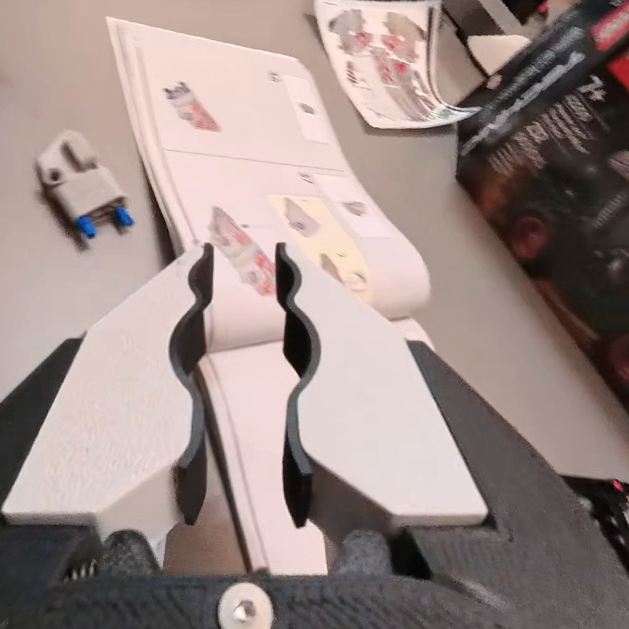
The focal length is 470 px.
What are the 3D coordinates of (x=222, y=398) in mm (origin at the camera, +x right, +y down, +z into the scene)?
(-38, 32, 179)

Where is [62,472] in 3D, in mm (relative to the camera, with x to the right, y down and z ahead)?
(-37, 23, 64)

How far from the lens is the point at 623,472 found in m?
0.31

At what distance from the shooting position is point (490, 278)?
12.61 inches

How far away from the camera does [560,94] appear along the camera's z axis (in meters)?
0.29

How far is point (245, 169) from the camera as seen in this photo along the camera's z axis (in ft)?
0.76

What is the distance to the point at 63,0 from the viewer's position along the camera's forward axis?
0.702 feet

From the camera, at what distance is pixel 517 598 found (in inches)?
2.40

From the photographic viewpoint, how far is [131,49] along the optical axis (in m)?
0.22

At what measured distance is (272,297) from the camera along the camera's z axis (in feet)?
0.63

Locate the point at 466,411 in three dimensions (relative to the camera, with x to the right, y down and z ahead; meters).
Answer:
(0.024, 0.016, 0.084)

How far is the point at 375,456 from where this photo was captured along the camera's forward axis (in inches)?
2.93
